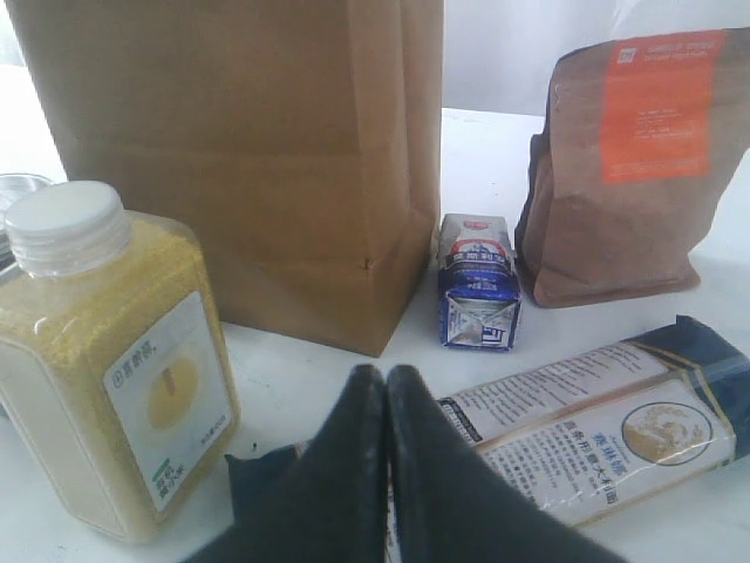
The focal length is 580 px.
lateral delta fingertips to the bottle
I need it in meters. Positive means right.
-0.10
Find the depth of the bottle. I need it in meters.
0.22
